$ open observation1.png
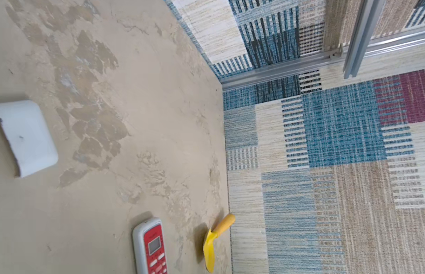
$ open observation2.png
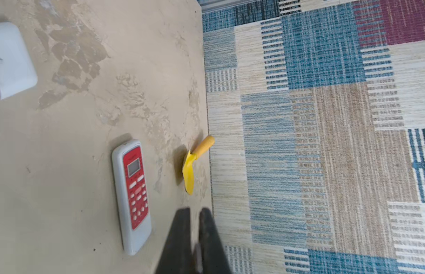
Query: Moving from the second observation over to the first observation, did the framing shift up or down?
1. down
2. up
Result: 2.
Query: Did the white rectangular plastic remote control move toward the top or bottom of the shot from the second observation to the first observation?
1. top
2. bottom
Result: 2.
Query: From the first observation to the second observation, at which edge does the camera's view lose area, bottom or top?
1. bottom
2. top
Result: 2.
